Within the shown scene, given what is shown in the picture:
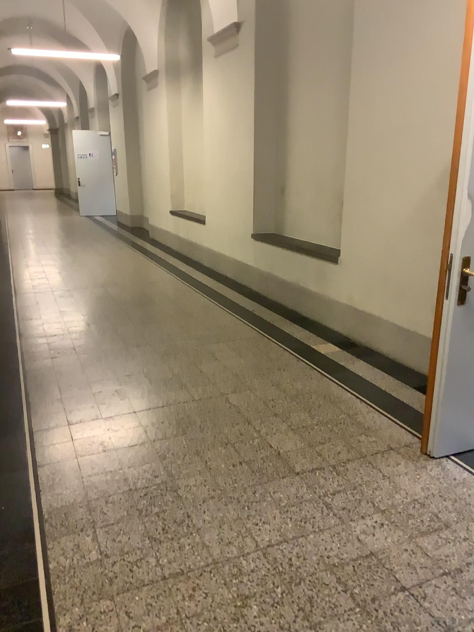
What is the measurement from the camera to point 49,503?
2.40m

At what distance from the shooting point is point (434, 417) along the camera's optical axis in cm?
270

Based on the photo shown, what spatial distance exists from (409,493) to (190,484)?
1.05 meters

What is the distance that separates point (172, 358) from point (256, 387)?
84 centimetres

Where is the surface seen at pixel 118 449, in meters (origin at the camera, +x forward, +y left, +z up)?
(2.84, 0.64, -0.76)

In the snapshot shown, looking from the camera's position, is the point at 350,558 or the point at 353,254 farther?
the point at 353,254

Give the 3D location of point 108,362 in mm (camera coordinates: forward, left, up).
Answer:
(4051, 985, -416)

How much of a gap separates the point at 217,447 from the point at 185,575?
0.93 metres

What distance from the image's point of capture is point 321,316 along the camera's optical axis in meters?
5.00

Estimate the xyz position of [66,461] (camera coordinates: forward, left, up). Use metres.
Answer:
(2.72, 0.88, -0.79)

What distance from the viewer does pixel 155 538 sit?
2.18 metres

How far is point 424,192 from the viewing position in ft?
12.0

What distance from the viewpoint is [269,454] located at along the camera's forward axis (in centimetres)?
281

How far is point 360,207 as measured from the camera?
436 cm

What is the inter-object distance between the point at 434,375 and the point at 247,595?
4.62ft

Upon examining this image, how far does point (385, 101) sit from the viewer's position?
392 cm

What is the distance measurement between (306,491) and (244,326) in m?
2.61

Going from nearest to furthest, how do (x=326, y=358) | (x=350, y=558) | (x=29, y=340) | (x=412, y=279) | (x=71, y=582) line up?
(x=71, y=582) → (x=350, y=558) → (x=412, y=279) → (x=326, y=358) → (x=29, y=340)

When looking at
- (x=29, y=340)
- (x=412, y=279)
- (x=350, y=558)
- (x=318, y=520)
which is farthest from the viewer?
(x=29, y=340)

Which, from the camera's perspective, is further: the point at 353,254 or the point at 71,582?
the point at 353,254

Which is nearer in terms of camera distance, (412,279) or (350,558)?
(350,558)

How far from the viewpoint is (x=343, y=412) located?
3277 mm

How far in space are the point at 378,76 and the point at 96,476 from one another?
343cm
